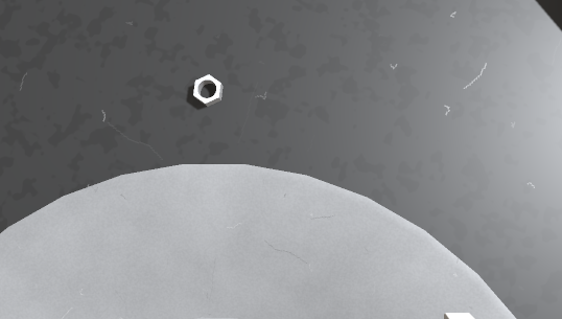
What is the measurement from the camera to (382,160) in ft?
0.779

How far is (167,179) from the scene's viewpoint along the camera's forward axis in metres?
0.222

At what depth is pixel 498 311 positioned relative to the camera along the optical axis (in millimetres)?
206

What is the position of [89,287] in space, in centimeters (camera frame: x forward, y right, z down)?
(22.8, -6.6, 4.3)

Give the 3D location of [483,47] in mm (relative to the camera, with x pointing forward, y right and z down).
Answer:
(240, 74, -41)

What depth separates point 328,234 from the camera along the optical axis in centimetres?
21.9

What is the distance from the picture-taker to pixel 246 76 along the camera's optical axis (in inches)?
9.71

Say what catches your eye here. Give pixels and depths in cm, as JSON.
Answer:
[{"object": "nut", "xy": [204, 82], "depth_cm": 24.4}]

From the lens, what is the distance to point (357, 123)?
0.788 feet

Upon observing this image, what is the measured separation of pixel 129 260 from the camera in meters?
0.228

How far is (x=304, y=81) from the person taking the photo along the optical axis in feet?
0.802
